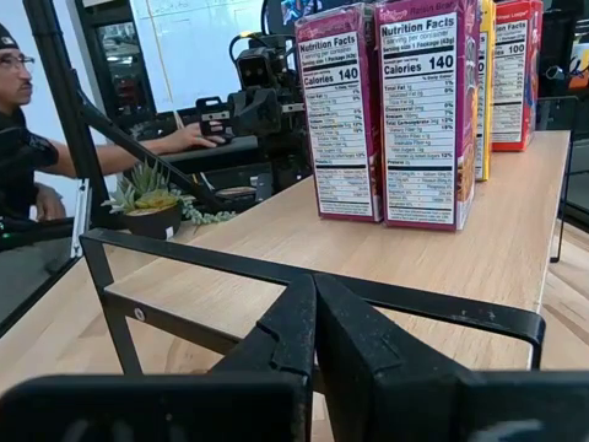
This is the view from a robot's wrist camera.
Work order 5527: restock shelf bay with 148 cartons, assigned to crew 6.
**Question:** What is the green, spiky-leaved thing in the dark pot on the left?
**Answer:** It is a potted succulent plant.

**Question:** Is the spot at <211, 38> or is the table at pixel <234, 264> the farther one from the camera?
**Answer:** The spot at <211, 38>.

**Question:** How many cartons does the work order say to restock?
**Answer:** The work order says to restock 148 cartons.

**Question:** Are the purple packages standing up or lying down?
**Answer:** Standing upright

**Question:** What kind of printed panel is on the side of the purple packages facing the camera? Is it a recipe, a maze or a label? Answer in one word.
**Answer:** Label

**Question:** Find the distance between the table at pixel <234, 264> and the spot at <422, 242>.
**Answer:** 0.112 m.

